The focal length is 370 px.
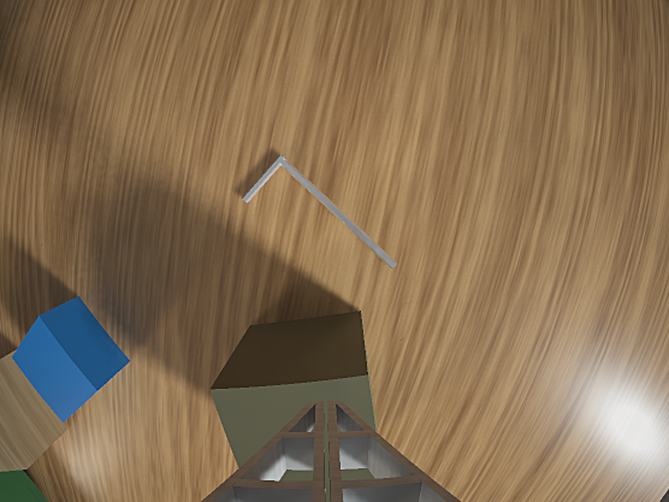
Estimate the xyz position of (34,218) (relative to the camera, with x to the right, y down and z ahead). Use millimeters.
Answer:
(-163, -17, 155)

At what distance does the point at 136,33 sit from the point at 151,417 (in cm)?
19.9

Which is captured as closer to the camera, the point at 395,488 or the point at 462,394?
the point at 395,488

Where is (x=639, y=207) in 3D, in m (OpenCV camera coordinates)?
(0.157, -0.021, 0.145)

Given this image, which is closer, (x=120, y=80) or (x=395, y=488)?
(x=395, y=488)

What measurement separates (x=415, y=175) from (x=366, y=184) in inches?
0.82

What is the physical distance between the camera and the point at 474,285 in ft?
0.51

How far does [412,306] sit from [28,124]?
0.22m

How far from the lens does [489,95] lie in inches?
5.48

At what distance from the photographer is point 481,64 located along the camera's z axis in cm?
13.6

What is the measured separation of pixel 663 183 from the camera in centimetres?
14.2

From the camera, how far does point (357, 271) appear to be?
155 millimetres

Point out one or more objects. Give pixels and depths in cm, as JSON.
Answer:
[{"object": "block", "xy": [292, 379], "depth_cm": 10.8}, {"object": "hex key", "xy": [323, 200], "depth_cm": 14.7}]

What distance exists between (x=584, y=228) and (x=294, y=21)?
0.528 ft

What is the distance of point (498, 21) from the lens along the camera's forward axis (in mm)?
132

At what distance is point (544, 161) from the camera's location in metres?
0.14

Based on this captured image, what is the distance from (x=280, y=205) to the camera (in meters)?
0.15
